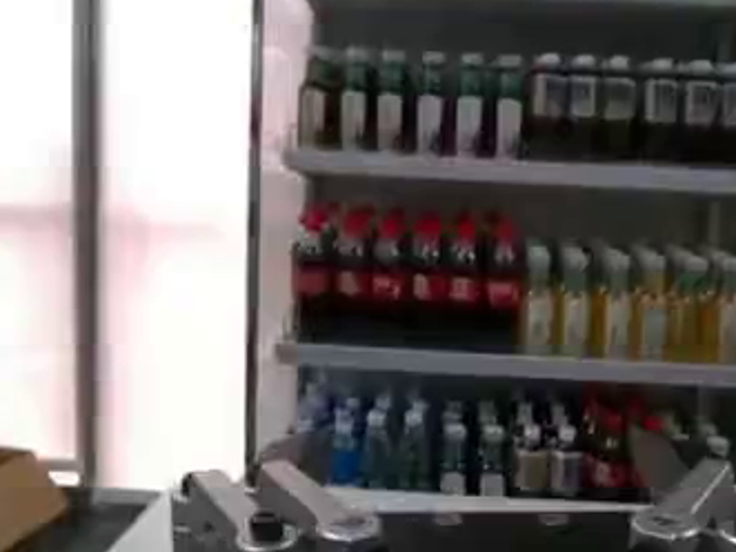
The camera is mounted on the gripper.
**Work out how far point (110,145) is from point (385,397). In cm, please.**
108.5 cm

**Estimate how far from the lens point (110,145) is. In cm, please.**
205.0 cm

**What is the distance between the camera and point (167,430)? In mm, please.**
2155 mm

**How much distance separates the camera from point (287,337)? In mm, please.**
1420 mm

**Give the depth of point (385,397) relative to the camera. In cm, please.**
151.6 cm

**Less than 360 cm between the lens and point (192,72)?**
yes

